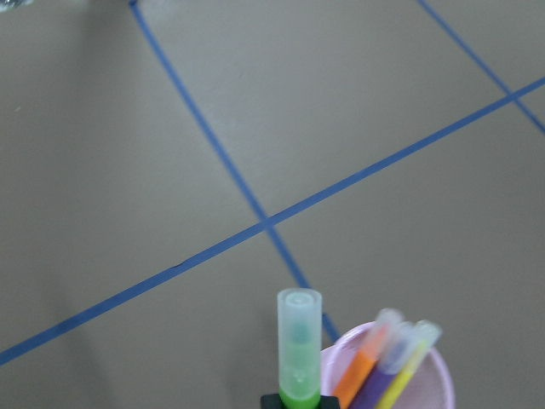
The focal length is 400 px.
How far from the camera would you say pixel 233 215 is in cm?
42.0

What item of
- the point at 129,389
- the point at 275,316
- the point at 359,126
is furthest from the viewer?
the point at 359,126

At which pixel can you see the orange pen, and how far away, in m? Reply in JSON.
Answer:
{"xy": [359, 379], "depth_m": 0.306}

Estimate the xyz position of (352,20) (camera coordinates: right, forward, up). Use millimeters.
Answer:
(124, 610, 286)

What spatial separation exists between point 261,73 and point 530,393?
18.31 inches

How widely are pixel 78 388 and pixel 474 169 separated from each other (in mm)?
488

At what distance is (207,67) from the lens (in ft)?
1.71

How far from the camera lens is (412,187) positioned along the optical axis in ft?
1.53

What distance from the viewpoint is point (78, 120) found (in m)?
0.46

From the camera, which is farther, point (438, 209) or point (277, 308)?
point (438, 209)

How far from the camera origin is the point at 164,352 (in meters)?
0.35

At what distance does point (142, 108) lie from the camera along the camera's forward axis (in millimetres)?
476

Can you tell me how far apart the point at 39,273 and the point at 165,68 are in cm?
29.3

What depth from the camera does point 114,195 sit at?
0.41 m

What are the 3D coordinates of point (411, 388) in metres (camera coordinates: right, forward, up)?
(0.121, 0.343, -0.158)

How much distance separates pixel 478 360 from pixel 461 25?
52.6 cm

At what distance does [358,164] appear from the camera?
0.47m

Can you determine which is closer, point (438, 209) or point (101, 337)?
point (101, 337)
